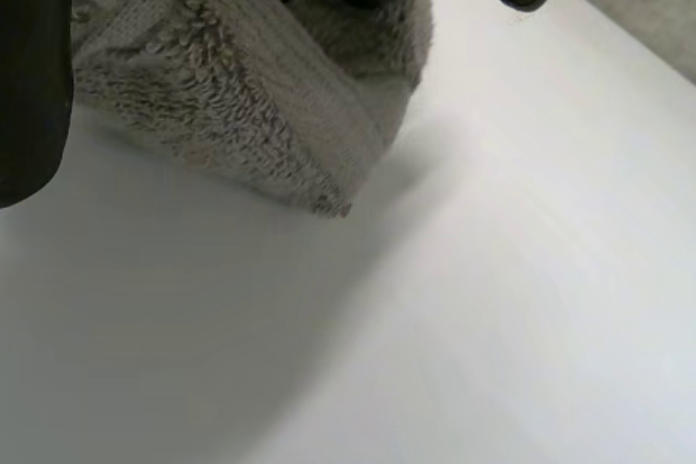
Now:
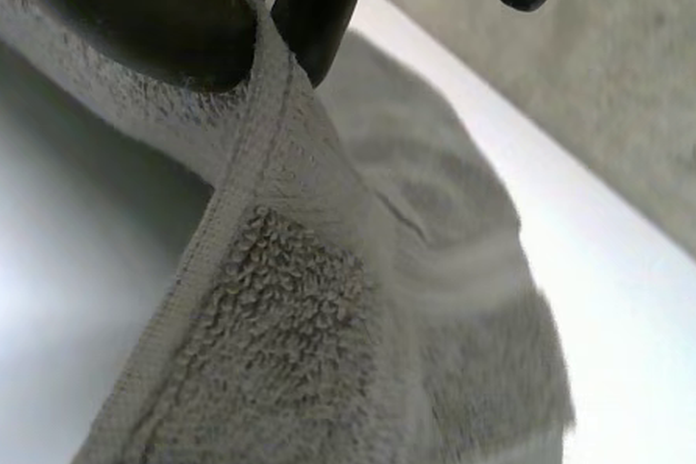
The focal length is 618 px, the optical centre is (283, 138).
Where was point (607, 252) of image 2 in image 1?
[576, 43]
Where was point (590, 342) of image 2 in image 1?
[572, 120]
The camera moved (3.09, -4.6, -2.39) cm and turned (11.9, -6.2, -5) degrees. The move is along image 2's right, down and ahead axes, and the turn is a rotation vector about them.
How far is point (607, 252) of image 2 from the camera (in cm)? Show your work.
Same point in image 1: (576, 43)
Lens distortion: small
Without the rotation = (576, 43) rotated by (-11.9, 6.2, 5) degrees = (663, 201)
Parallax in x = 663 - 607 = 56 px
Pixels from centre = 663 - 283 = 380 px
Depth = (focal length · move right - pixels from centre · move ahead) / parallax = (618 · 3.09 - 380 · (-2.39)) / 56 = (1909.62 - (-908.2)) / 56 = 2817.82 / 56 = 50.3 cm
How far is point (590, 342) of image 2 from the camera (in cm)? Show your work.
Same point in image 1: (572, 120)
Lens distortion: small
Without the rotation = (572, 120) rotated by (-11.9, 6.2, 5) degrees = (660, 283)
Parallax in x = 660 - 590 = 70 px
Pixels from centre = 660 - 283 = 377 px
Depth = (focal length · move right - pixels from centre · move ahead) / parallax = (618 · 3.09 - 377 · (-2.39)) / 70 = (1909.62 - (-901.03)) / 70 = 2810.65 / 70 = 40.2 cm
